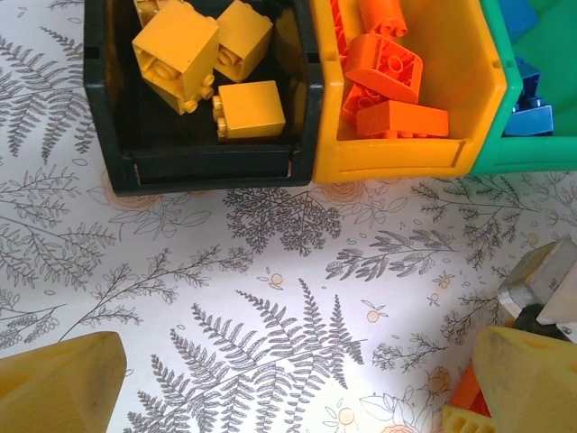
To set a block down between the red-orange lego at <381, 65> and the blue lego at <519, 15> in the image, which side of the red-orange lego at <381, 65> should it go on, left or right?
right
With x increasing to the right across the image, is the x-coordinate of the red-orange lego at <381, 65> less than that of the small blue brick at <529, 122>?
yes
